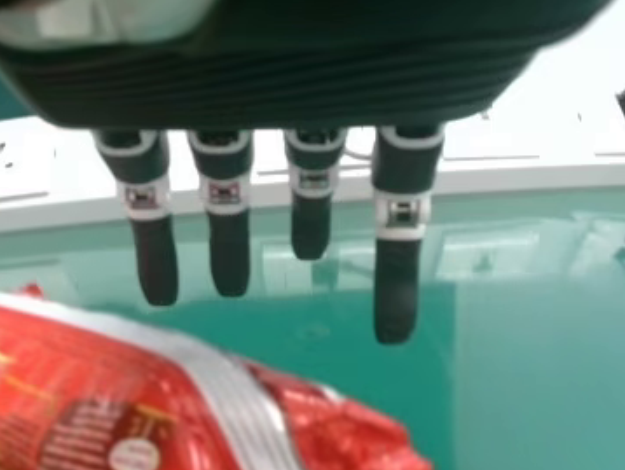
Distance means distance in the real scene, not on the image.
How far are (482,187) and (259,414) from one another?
377mm

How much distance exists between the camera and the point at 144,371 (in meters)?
0.12

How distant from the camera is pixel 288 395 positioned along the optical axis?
0.12 m

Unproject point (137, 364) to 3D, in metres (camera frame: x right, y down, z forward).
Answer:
(-0.033, 0.024, 0.121)

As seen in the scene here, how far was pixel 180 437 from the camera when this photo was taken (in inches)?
4.25

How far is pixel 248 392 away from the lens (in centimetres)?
11.9

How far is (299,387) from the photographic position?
0.414 feet

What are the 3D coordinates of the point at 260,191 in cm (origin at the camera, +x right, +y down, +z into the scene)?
(-3.6, -3.2, 46.6)

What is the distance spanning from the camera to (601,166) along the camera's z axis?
46.8cm

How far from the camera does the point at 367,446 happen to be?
12.6cm

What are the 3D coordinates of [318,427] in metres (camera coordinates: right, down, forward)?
(0.002, 0.036, 0.121)

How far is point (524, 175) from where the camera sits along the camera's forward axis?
46.8 cm

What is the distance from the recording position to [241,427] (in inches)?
4.50
